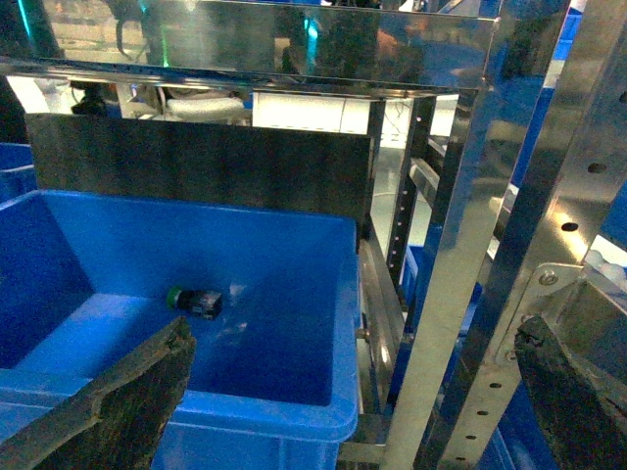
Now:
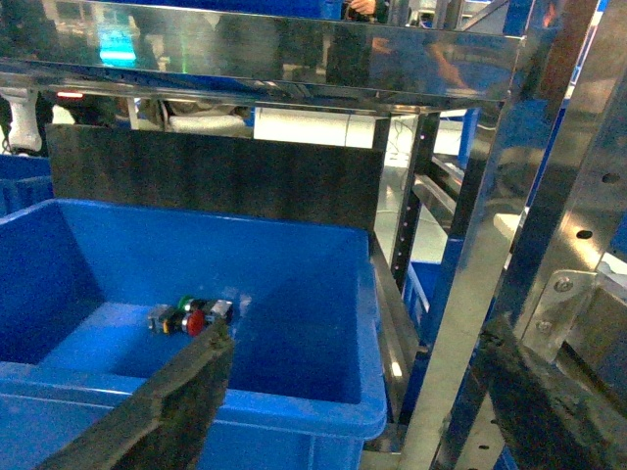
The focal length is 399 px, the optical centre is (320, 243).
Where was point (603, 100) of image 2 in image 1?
[589, 84]
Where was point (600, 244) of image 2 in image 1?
[586, 236]
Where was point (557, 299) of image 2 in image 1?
[542, 292]
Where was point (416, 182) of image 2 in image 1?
[412, 166]
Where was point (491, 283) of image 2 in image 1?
[470, 278]
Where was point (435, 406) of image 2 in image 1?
[418, 400]
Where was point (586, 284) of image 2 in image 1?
[572, 277]
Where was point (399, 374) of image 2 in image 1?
[388, 362]
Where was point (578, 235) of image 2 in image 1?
[563, 227]
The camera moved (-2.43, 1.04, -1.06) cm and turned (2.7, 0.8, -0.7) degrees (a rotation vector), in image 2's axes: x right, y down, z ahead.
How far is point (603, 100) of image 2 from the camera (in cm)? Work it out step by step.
Match in image 1: (589, 84)
Lens distortion: small
With the camera's turn undone = (589, 84) rotated by (-2.7, -0.8, 0.7) degrees = (578, 110)
Shift in x = 578 − 603 = -25 px
Pixels from centre = 578 − 320 = 258 px
Depth = (focal length × move right − pixels from centre × move ahead) / shift = (399 × (-2.43) − 258 × (-1.06)) / (-25) = (-969.57 − (-273.48)) / (-25) = -696.09 / (-25) = 27.8 cm
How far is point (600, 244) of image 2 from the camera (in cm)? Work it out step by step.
Match in image 1: (586, 236)
Lens distortion: small
With the camera's turn undone = (586, 236) rotated by (-2.7, -0.8, 0.7) degrees = (578, 258)
Shift in x = 578 − 600 = -22 px
Pixels from centre = 578 − 320 = 258 px
Depth = (focal length × move right − pixels from centre × move ahead) / shift = (399 × (-2.43) − 258 × (-1.06)) / (-22) = (-969.57 − (-273.48)) / (-22) = -696.09 / (-22) = 31.6 cm
